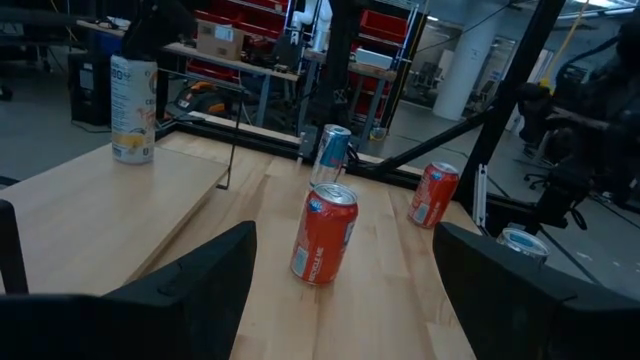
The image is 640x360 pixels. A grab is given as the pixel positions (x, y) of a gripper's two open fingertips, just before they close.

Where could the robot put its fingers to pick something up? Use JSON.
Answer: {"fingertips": [[296, 205], [362, 225]]}

